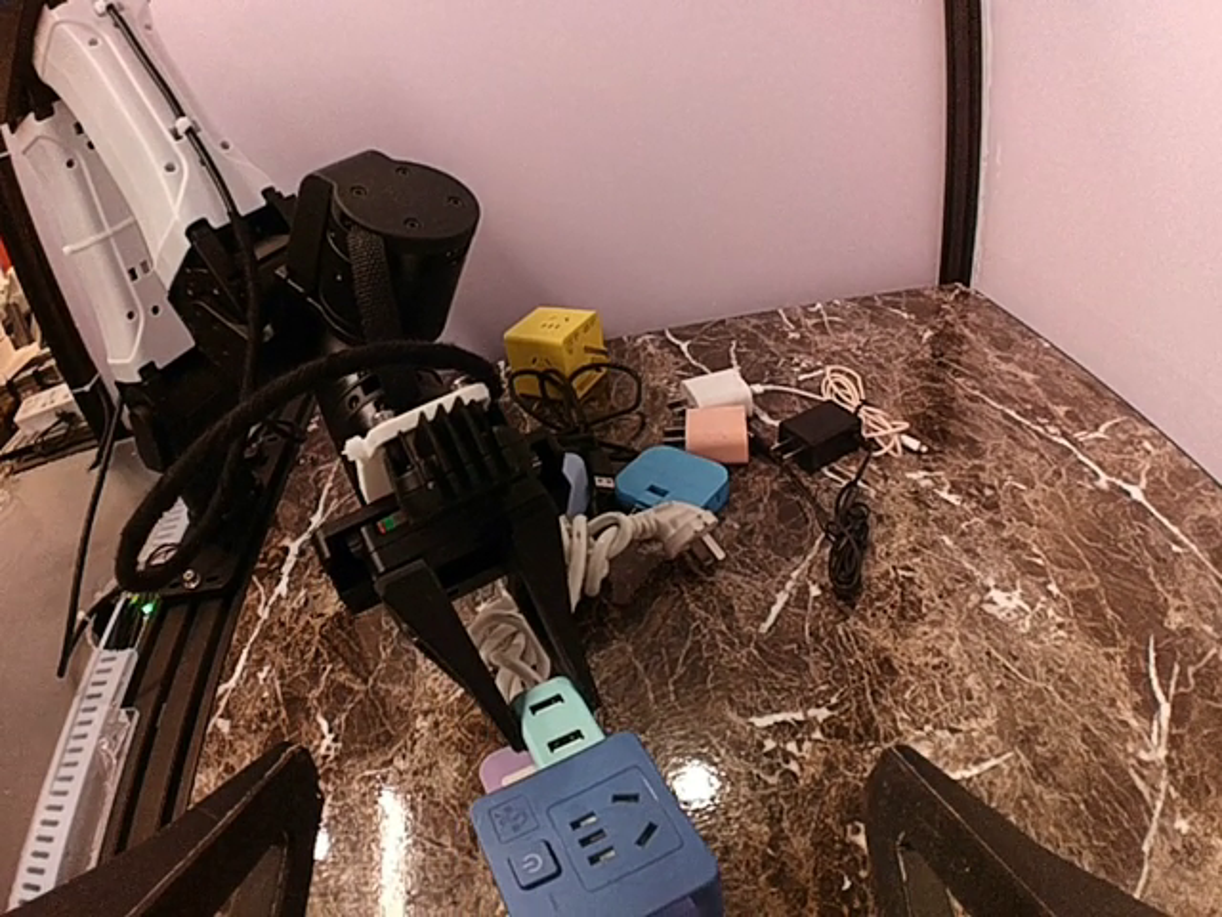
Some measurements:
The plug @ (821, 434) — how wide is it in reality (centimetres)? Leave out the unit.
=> 3.9
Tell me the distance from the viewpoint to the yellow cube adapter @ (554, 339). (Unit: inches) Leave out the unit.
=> 20.0
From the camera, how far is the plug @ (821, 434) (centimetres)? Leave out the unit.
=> 41.4
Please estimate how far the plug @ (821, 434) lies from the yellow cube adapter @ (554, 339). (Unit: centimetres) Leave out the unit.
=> 21.8
